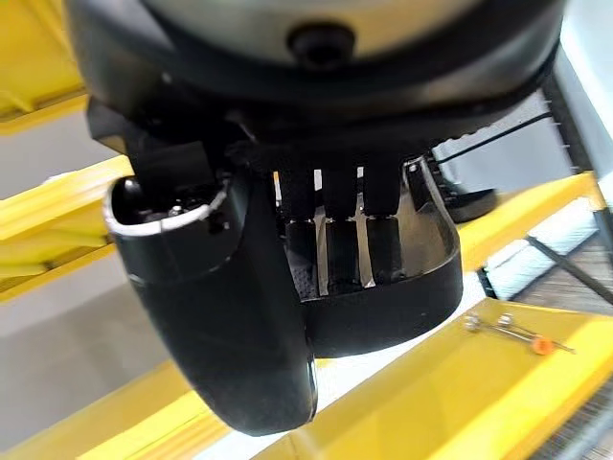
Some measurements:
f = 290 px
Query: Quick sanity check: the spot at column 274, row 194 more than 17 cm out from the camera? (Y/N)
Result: N
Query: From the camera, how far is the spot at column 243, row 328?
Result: Around 6.4 cm
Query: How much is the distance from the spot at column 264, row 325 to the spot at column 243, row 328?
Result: Around 0.5 cm
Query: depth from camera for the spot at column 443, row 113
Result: Around 5.4 cm
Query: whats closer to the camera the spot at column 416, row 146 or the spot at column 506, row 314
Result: The spot at column 416, row 146
